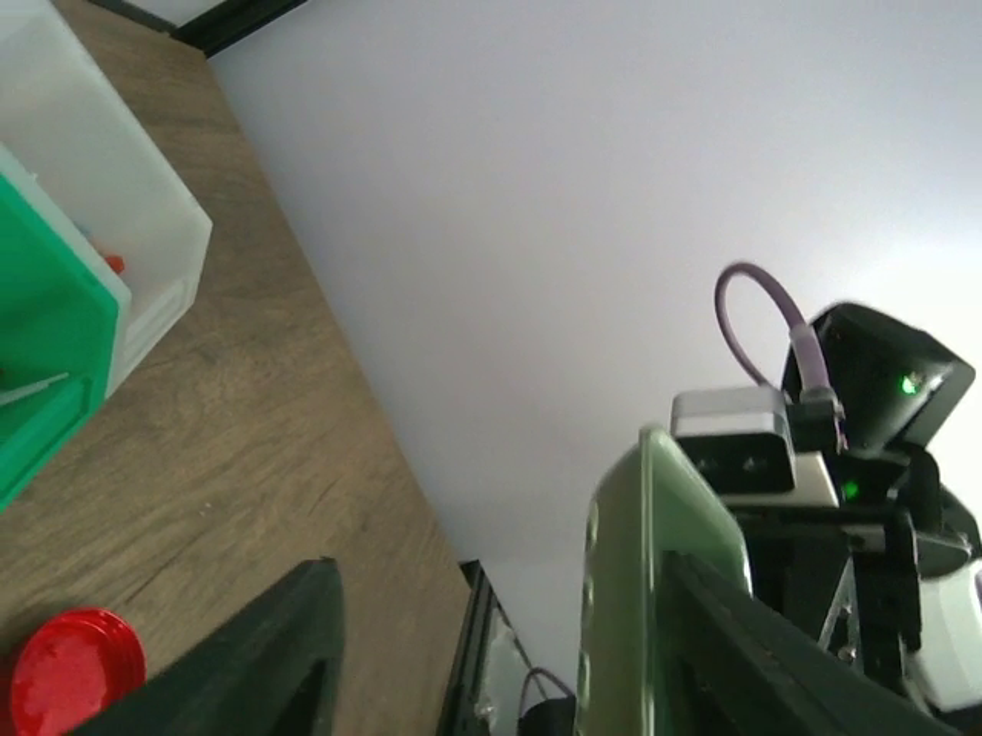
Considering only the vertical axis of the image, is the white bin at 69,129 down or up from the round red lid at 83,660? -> up
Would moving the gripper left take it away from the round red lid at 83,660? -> No
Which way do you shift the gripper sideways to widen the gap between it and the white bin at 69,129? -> right
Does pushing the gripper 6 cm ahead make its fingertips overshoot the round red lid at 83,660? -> No
